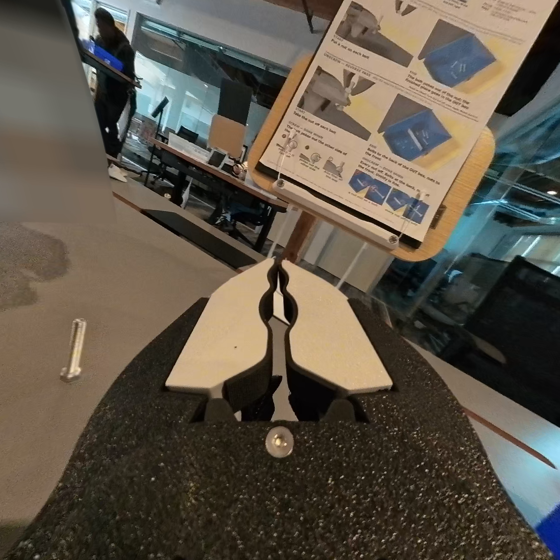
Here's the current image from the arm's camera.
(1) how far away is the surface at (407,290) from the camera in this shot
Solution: Roughly 369.9 centimetres from the viewpoint.
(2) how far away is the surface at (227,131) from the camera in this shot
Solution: Roughly 180.6 centimetres from the viewpoint.
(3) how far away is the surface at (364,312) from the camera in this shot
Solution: Roughly 8.8 centimetres from the viewpoint.
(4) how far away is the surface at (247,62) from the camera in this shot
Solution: Roughly 381.5 centimetres from the viewpoint.
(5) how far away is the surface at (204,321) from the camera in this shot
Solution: Roughly 8.4 centimetres from the viewpoint.
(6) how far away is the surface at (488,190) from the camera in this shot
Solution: Roughly 337.8 centimetres from the viewpoint.
